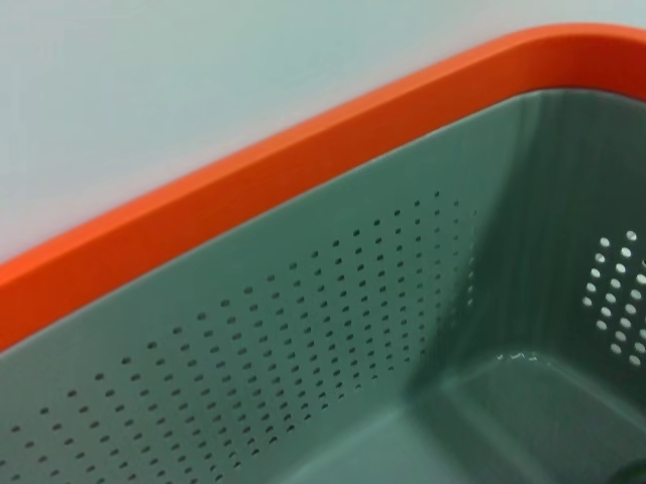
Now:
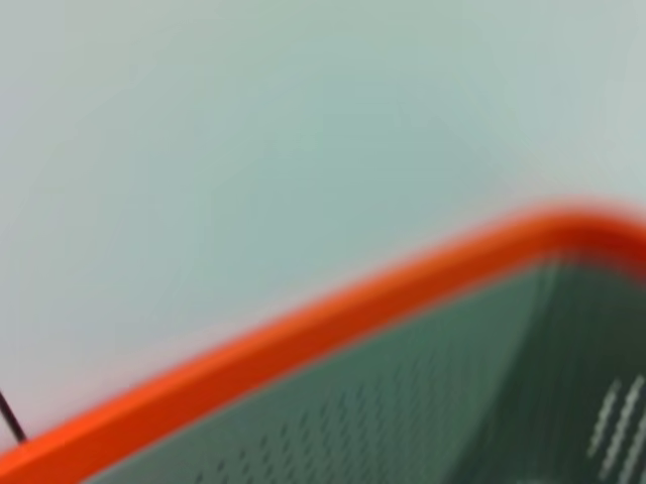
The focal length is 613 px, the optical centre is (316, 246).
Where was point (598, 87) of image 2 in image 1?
out of view
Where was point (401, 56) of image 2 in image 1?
out of view
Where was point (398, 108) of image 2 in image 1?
out of view
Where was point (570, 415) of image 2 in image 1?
[560, 277]
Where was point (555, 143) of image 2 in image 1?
out of view
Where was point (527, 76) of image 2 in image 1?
out of view
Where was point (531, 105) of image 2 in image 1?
out of view
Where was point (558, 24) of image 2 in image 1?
out of view
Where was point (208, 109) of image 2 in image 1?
out of view
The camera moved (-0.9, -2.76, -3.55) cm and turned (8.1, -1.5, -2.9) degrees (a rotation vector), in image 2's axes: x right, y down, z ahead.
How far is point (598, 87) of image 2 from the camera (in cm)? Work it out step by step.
Match in image 1: out of view, so can't triangulate
Depth ≈ 27.9 cm
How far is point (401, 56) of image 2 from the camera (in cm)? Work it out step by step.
Match in image 1: out of view, so can't triangulate
Depth ≈ 22.0 cm
